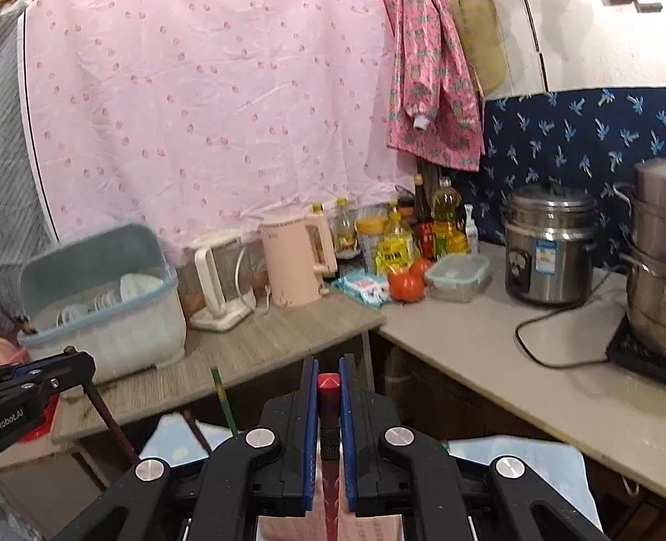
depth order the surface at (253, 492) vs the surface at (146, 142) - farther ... The surface at (146, 142)
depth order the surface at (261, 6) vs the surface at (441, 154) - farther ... The surface at (441, 154)
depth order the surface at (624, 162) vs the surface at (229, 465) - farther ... The surface at (624, 162)
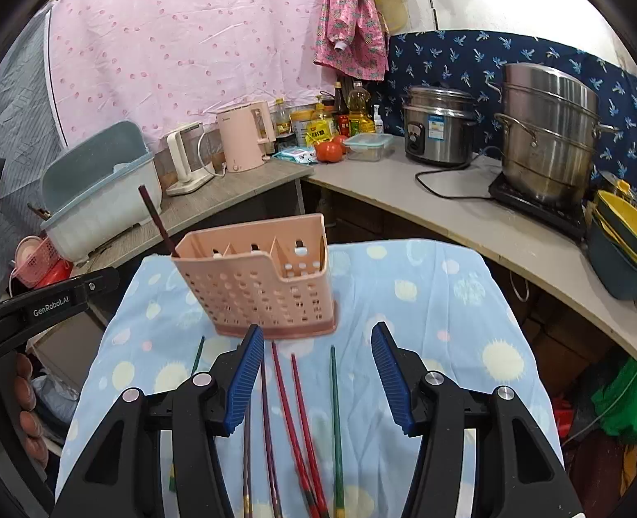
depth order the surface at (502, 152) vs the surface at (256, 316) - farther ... The surface at (502, 152)
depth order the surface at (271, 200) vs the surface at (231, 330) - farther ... The surface at (271, 200)
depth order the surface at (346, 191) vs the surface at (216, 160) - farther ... The surface at (216, 160)
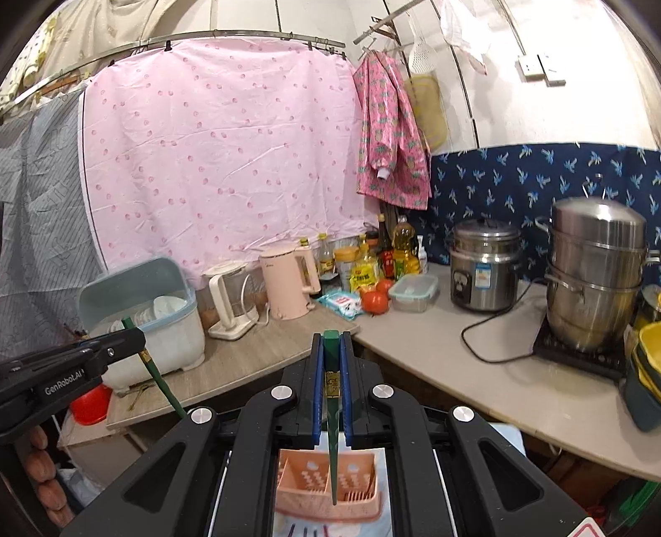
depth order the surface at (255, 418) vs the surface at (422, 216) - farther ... The surface at (422, 216)
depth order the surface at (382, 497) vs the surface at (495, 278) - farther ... The surface at (495, 278)
